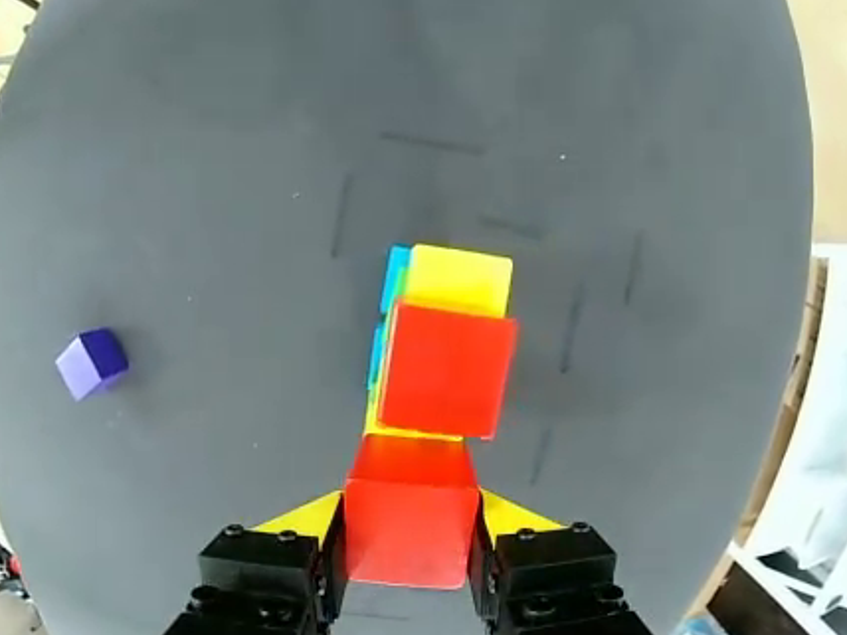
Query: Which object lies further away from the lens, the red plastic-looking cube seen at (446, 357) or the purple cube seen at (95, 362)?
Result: purple cube
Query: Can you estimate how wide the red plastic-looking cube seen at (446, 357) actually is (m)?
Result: 0.029
